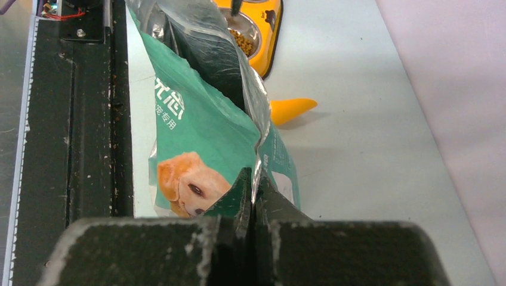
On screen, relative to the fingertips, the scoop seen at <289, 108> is higher.
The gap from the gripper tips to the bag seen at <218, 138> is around 3.0 centimetres.
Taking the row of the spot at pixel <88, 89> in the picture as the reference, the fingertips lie below it.
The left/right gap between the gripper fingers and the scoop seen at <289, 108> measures 6.5 centimetres right.
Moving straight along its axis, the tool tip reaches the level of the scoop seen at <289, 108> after 28.4 centimetres.
